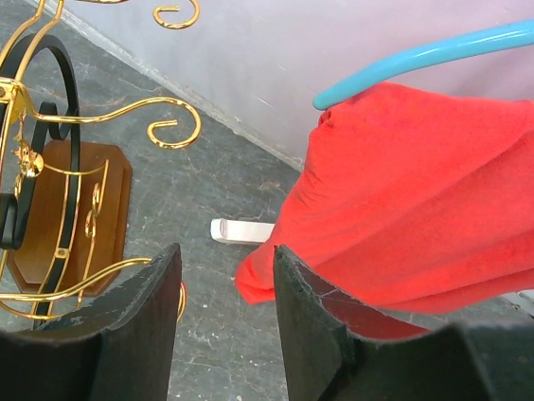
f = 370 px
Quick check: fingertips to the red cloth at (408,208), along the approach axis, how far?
3.1 in.

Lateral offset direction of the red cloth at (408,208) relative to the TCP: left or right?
Right.

